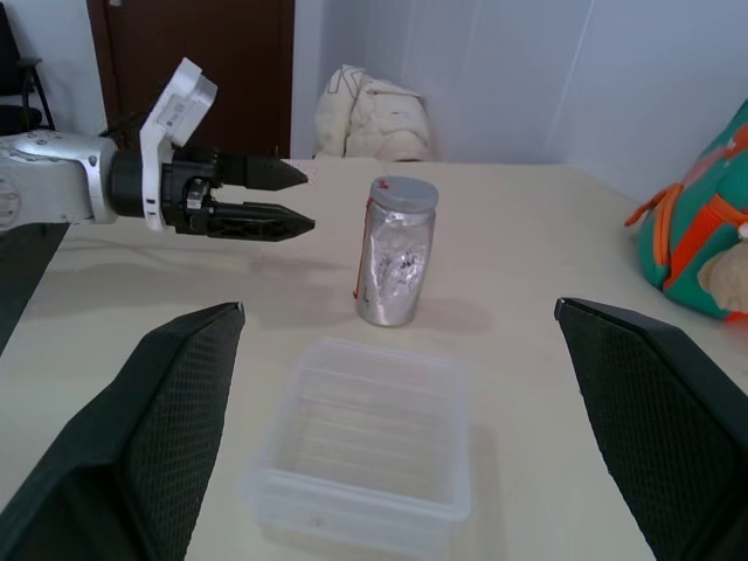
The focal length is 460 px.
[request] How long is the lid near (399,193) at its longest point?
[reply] About 5.0 centimeters
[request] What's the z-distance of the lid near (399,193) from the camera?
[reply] About 33.5 centimeters
